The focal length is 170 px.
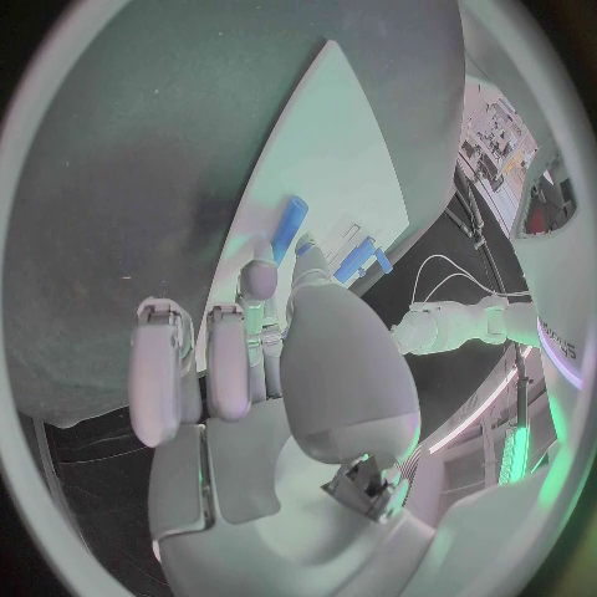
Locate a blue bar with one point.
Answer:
(289, 226)

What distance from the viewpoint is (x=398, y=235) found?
0.34 metres

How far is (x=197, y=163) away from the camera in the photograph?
0.07m

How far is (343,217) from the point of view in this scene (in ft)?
0.55

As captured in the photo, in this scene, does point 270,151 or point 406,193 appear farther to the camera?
point 406,193

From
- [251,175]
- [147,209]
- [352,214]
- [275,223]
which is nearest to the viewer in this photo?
[147,209]

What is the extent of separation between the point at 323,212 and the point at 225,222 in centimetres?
8.7

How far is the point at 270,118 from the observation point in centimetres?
7.0

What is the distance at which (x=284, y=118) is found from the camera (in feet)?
0.23

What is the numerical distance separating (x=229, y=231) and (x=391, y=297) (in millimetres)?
743

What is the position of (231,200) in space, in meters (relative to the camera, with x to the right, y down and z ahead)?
(-0.039, -0.049, 0.096)

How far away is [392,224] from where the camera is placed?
0.27 m

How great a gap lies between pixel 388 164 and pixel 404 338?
14.19 inches

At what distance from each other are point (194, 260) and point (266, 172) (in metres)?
0.07

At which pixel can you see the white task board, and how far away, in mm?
(337, 163), 110 mm

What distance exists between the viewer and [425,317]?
1.154 feet

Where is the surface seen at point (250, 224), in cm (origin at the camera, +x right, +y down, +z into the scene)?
(-3.0, -4.2, 11.4)

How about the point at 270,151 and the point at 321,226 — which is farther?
the point at 321,226

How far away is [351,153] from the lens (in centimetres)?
10.9
